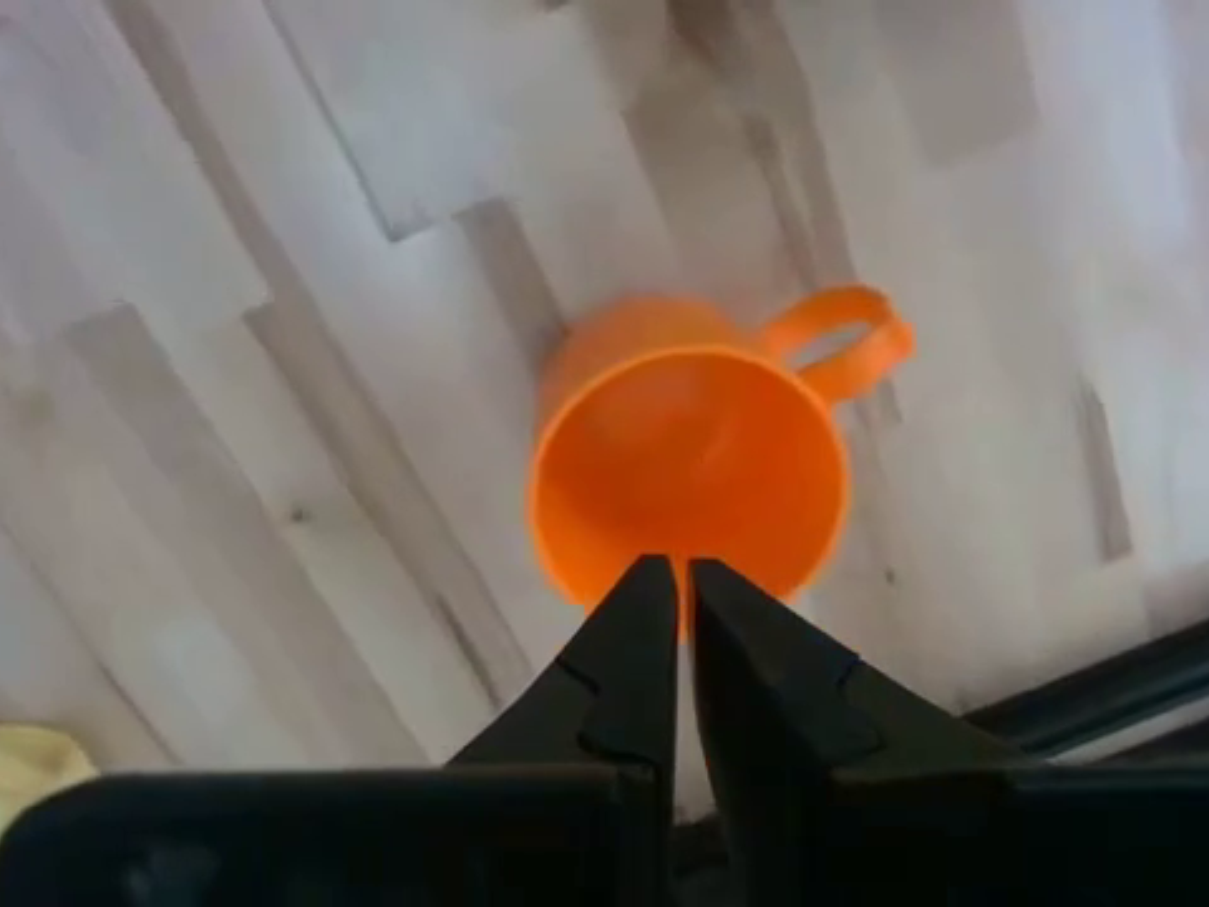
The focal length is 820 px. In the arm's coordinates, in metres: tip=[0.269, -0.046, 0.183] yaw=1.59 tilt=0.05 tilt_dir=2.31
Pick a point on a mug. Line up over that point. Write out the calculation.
Mug: pixel (686, 479)
Where the gripper would land: (633, 326)
Gap right in the image ≈ 0.019 m
Gap up in the image ≈ -0.055 m
Image right, in the arm's axes = (cos(yaw), sin(yaw)) = (cos(1.59), sin(1.59)) = (-0.019, 1.000)
Image up, in the arm's axes = (-sin(yaw), cos(yaw)) = (-1.000, -0.019)
Move = gap right × image right + gap up × image up = 0.019 × (-0.019, 1.000) + (-0.055) × (-1.000, -0.019) = (0.055, 0.020) m
New position = tip + move = (0.269, -0.046) + (0.055, 0.020) = (0.324, -0.026) m
Distance to move = √(0.055² + 0.020²) = 0.059 m
Lined up to begin with (within 0.02 m)? 0.059 ≥ 0.02, so no
